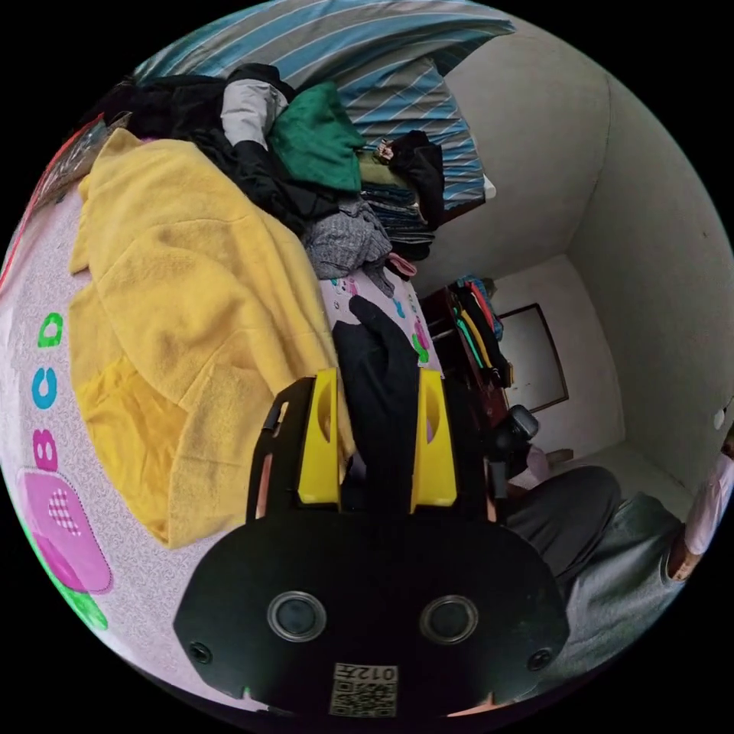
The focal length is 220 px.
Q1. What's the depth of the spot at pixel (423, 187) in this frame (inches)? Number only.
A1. 28.3

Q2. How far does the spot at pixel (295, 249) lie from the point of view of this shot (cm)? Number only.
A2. 34.9

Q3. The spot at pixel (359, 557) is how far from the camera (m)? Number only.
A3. 0.043

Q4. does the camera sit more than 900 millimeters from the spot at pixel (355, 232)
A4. no

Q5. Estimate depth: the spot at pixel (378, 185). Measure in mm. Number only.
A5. 666

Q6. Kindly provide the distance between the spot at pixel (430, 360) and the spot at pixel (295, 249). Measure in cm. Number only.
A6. 92.4

